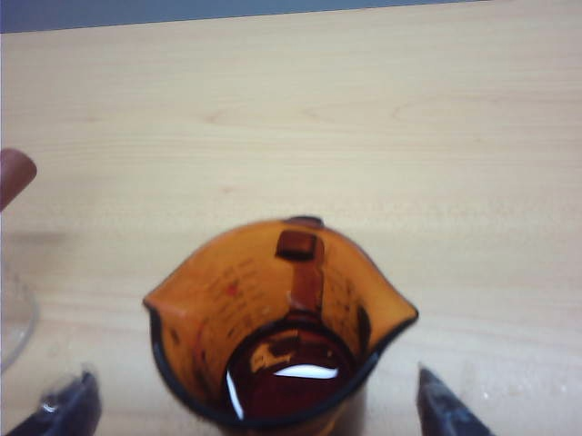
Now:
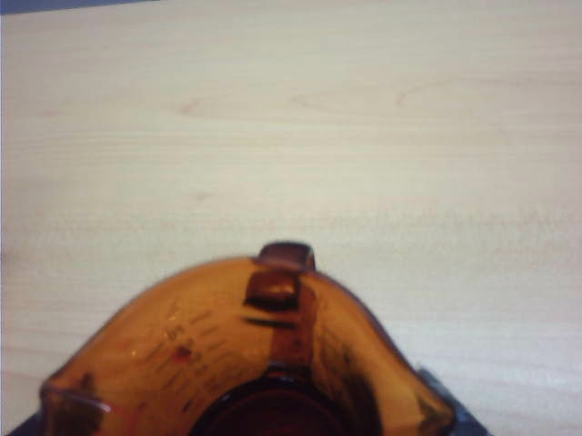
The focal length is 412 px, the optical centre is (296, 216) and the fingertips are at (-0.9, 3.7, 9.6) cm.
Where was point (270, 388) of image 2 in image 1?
[289, 328]
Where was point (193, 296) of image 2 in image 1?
[240, 246]
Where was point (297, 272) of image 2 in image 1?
[315, 229]
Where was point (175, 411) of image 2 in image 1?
[223, 334]
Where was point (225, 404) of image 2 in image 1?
[257, 337]
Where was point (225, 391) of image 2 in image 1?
[257, 327]
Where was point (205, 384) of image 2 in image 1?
[243, 317]
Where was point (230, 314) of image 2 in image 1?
[265, 262]
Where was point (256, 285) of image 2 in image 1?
[285, 240]
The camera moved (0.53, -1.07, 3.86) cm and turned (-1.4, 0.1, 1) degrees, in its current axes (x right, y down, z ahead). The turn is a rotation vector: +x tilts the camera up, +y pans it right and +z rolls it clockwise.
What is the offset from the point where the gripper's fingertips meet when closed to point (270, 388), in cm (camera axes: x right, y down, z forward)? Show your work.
In image 1: (289, 328)
Lens distortion: small
With the camera's turn undone = (289, 328) rotated by (1.4, -0.1, -1) degrees = (290, 317)
Shift in y = 317 − 388 = -71 px
Pixels from centre = 317 − 216 = 101 px
Depth = (focal length × move down − pixels from centre × move ahead) ÷ shift = (412 × (-1.07) − 101 × 3.86) ÷ (-71) = (-440.84 − 389.86) ÷ (-71) = -830.7 ÷ (-71) = 11.7 cm
Right of the camera = (x − centre x) × depth ÷ focal length = (270 − 296) × 11.7 ÷ 412 = -0.7 cm
Down from the camera = (y − centre y) × depth ÷ focal length = (388 − 216) × 11.7 ÷ 412 = 4.9 cm
Offset = (right, down, depth) − fingertips = (-0.7, 4.9, 11.7) − (-0.9, 3.7, 9.6) = (0.2, 1.2, 2.1) cm
Between the fingers? no
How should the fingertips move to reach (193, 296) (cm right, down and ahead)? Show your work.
In image 1: (240, 246)
Lens distortion: small
With the camera's turn undone = (240, 246) rotated by (1.4, -0.1, -1) degrees = (240, 237)
Shift in y = 237 − 296 = -59 px
Pixels from centre = 237 − 216 = 21 px
Depth = (focal length × move down − pixels from centre × move ahead) ÷ shift = (412 × (-1.07) − 21 × 3.86) ÷ (-59) = (-440.84 − 81.06) ÷ (-59) = -521.9 ÷ (-59) = 8.8 cm
Right of the camera = (x − centre x) × depth ÷ focal length = (193 − 296) × 8.8 ÷ 412 = -2.2 cm
Down from the camera = (y − centre y) × depth ÷ focal length = (296 − 216) × 8.8 ÷ 412 = 1.7 cm
Offset = (right, down, depth) − fingertips = (-2.2, 1.7, 8.8) − (-0.9, 3.7, 9.6) = (-1.3, -2.0, -0.8) cm
Between the fingers? no
